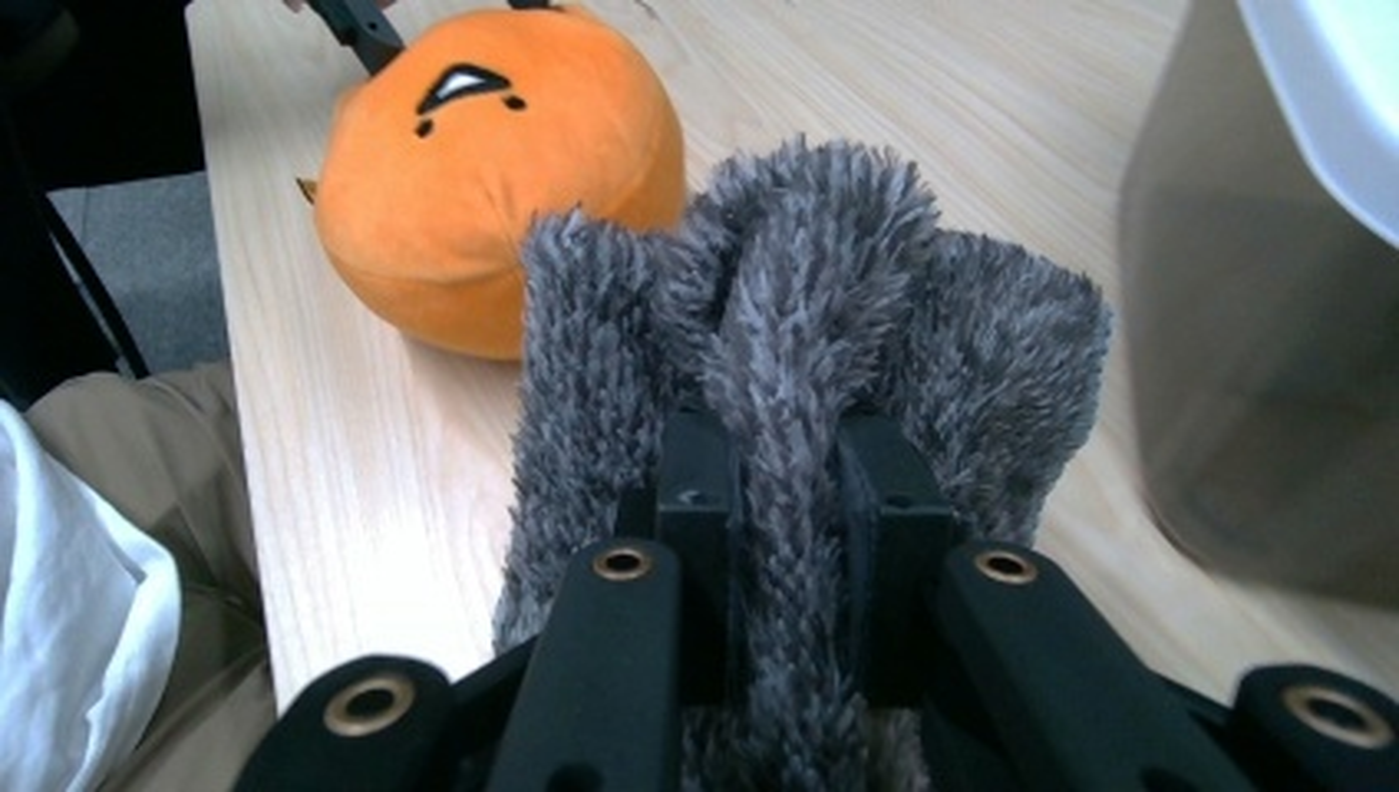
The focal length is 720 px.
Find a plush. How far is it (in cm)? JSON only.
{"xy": [513, 127], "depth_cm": 20.1}
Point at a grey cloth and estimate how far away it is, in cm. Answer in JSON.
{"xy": [810, 308], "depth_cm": 8.1}
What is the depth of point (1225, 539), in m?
0.20
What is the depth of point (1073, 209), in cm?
31.5
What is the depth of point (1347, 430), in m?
0.16
